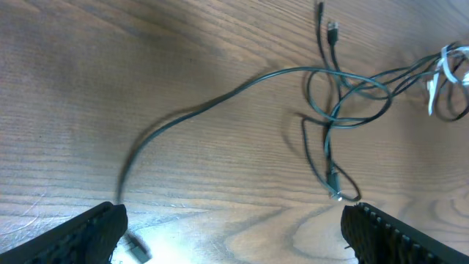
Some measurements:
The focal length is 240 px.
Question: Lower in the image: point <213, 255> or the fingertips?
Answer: point <213, 255>

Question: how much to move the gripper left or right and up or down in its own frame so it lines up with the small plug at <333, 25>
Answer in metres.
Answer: right: 0.153, up: 0.060

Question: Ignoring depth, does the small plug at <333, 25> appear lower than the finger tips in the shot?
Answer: no

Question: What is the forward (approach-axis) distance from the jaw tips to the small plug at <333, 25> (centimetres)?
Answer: 34.0

